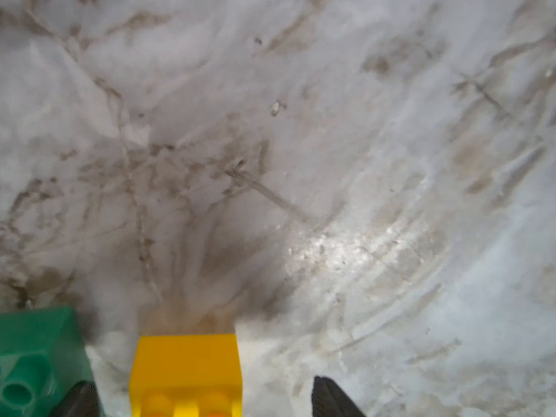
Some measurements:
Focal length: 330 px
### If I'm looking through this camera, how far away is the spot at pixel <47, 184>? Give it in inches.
3.2 inches.

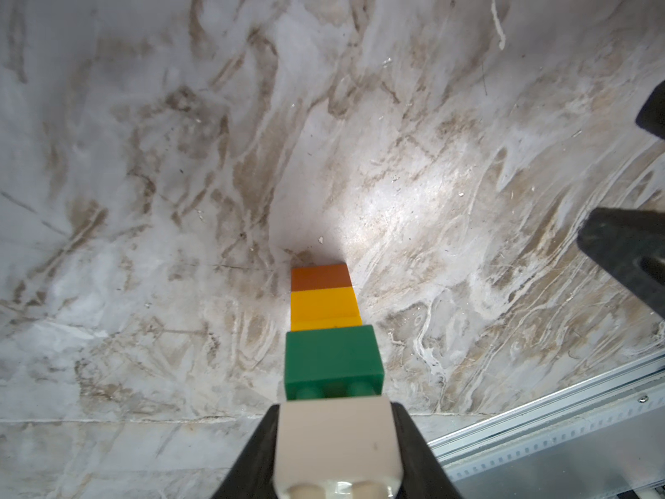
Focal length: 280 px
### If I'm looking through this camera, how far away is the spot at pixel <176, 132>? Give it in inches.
4.6 inches.

